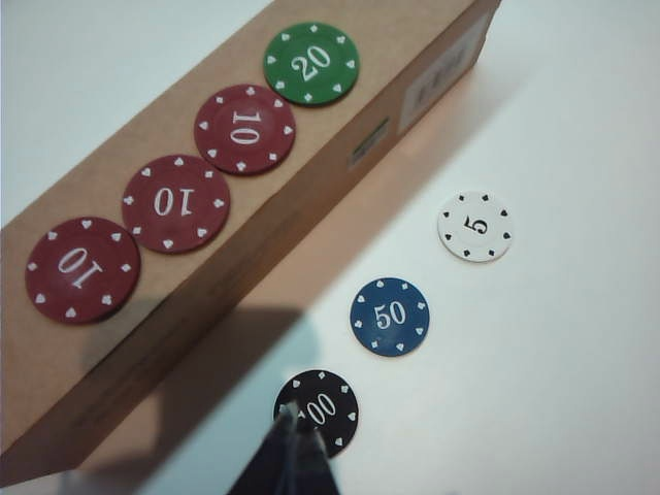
Tell me if the blue chip at <391, 317> is wider than 0.77 inches. Return JSON. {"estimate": true}
Tell me the distance between the rectangular box at <238, 263> and the blue chip at <391, 317>. Use inches. Round it. Return JSON. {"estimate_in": 3}
